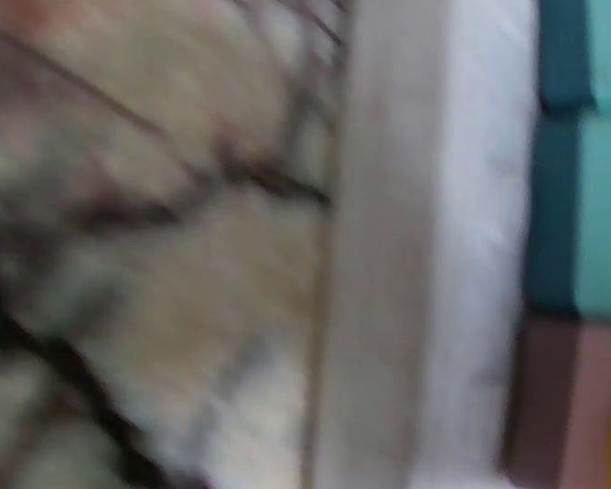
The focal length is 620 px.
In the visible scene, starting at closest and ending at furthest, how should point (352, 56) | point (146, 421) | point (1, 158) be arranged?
point (1, 158) < point (146, 421) < point (352, 56)

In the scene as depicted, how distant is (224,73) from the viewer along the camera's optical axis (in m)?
0.101

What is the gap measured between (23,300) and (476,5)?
0.091 meters

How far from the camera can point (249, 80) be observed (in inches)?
4.15

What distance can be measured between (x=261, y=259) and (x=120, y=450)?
4.2 centimetres

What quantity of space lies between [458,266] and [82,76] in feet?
0.226

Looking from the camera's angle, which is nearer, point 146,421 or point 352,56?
point 146,421

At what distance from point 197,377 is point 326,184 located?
46 millimetres

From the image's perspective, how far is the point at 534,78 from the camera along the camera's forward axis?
0.120 m

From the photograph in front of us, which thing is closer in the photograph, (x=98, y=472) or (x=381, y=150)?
(x=98, y=472)

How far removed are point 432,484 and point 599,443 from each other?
1.39 inches

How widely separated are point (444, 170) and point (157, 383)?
0.194 ft

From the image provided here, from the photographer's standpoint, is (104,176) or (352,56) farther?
(352,56)

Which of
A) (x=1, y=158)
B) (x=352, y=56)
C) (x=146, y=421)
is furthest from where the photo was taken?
(x=352, y=56)

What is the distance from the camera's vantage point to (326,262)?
0.405ft

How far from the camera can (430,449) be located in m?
0.103

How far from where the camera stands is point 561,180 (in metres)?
0.115

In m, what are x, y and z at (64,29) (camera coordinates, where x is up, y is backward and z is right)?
(0.031, -0.079, -0.035)

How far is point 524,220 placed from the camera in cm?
11.9

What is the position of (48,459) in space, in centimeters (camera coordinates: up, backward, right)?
(-3.2, -8.2, -3.9)

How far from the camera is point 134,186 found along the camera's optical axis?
91 mm

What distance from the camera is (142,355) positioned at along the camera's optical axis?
94mm

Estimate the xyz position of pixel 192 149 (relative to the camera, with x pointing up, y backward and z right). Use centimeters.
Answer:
(1.5, -9.8, -1.9)
